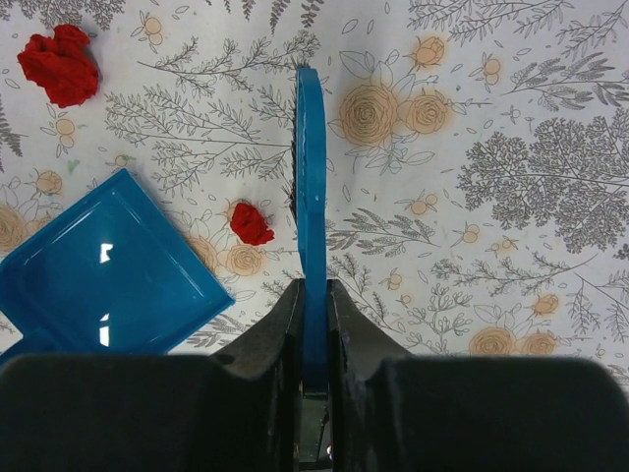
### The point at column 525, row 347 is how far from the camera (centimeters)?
32.9 cm

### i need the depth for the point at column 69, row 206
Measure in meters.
0.287 m

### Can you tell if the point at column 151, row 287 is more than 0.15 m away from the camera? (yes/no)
yes

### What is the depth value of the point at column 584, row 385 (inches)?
1.3 in

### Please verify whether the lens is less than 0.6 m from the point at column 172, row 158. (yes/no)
yes

